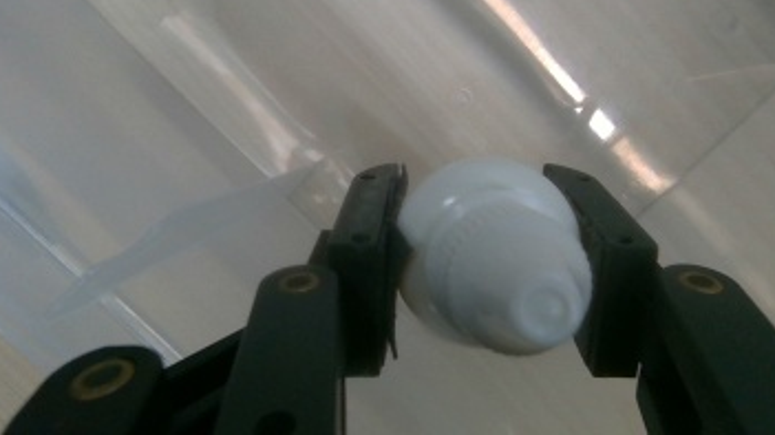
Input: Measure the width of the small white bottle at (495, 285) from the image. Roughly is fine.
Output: It measures about 3 centimetres.
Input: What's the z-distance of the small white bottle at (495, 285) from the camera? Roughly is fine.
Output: It's 7 centimetres away.
